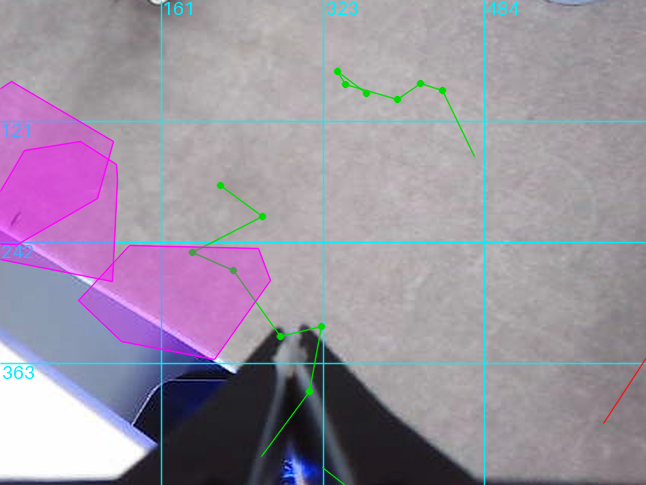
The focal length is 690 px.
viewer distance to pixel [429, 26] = 35cm
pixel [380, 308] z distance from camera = 32cm
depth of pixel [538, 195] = 32cm
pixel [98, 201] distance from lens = 37cm
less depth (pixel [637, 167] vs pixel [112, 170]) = Pixel [637, 167]
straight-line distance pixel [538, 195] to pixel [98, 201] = 22cm
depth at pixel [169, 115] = 37cm
